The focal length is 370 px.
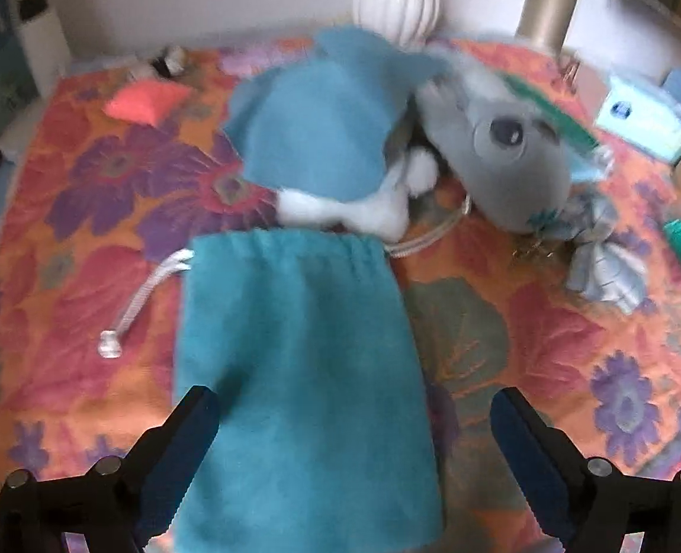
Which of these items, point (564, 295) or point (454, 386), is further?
point (564, 295)

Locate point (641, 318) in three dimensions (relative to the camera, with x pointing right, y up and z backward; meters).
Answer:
(0.170, -0.022, -0.153)

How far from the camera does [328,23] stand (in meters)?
0.346

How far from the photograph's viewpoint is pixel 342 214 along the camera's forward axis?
15.8 centimetres

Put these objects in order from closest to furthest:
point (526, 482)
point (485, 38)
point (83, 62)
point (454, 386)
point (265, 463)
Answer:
point (526, 482) < point (265, 463) < point (454, 386) < point (83, 62) < point (485, 38)

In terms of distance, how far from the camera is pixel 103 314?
143mm

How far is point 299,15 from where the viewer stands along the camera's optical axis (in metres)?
0.348

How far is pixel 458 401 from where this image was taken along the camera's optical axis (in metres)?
0.131

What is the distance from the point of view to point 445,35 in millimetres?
346

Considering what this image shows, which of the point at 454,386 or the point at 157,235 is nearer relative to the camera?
the point at 454,386

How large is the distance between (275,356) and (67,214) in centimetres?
17.0

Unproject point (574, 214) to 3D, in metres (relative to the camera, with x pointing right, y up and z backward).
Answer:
(0.129, 0.036, -0.170)

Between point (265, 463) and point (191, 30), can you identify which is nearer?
point (265, 463)

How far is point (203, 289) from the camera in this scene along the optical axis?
133 mm

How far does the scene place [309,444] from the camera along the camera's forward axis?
0.361 ft

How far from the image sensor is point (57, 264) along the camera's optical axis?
0.156 metres

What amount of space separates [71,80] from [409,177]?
1.103 ft

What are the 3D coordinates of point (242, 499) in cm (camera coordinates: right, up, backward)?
(-3.4, -7.4, -10.2)

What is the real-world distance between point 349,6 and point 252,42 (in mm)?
137

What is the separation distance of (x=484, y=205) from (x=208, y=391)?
14.3 cm

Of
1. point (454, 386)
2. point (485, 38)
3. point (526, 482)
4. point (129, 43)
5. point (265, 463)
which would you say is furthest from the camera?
point (485, 38)

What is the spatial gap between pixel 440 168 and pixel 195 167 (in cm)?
13.9

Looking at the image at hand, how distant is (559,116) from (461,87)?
0.073 metres
